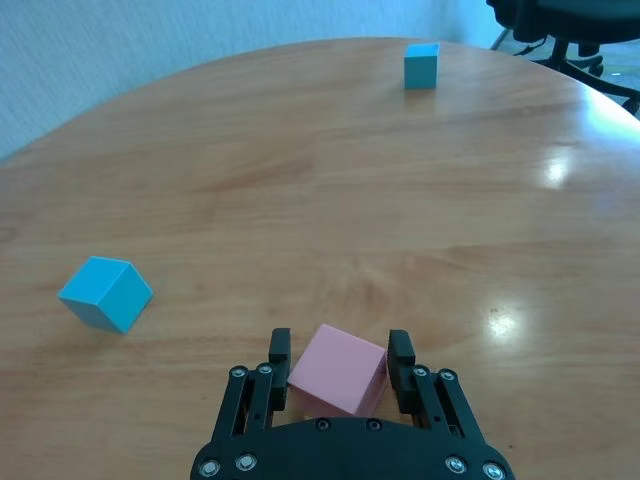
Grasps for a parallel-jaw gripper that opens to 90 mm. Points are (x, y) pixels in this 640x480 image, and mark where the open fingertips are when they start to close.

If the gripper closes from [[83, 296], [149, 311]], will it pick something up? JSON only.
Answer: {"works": true}

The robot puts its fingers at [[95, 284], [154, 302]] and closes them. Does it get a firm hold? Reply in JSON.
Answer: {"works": true}

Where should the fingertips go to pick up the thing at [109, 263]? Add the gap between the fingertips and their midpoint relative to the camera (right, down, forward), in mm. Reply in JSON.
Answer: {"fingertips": [[59, 326], [163, 269]], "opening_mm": 66, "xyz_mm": [-123, 32, 237]}

